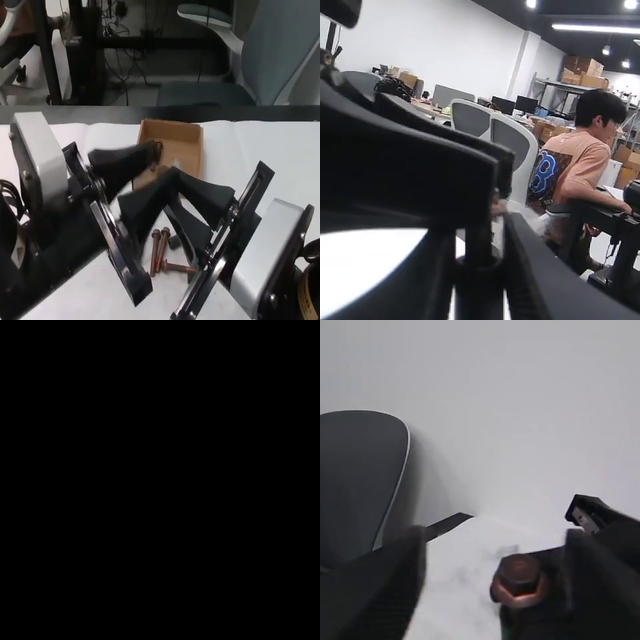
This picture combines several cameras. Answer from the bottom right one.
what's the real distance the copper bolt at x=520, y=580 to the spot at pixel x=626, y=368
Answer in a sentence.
From the copper bolt at x=520, y=580 to the spot at pixel x=626, y=368 it is 64.4 centimetres.
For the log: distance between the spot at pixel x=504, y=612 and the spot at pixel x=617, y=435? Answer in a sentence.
Taking depth into account, the spot at pixel x=504, y=612 and the spot at pixel x=617, y=435 are 63.6 centimetres apart.
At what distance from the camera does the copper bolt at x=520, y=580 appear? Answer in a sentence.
The distance between the lens and the copper bolt at x=520, y=580 is 11.2 centimetres.
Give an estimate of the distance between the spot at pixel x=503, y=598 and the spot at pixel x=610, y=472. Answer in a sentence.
The spot at pixel x=503, y=598 and the spot at pixel x=610, y=472 sit about 64.0 centimetres from each other.
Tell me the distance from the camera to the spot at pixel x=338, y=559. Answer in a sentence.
The spot at pixel x=338, y=559 appears at a camera distance of 102.3 centimetres.
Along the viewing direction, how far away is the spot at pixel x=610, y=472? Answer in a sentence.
The z-distance from the camera to the spot at pixel x=610, y=472 is 69.2 centimetres.
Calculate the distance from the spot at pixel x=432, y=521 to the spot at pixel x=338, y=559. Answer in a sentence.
The Euclidean distance from the spot at pixel x=432, y=521 to the spot at pixel x=338, y=559 measures 30.2 centimetres.
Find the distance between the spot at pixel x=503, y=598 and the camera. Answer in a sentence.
The camera is separated from the spot at pixel x=503, y=598 by 11.4 centimetres.
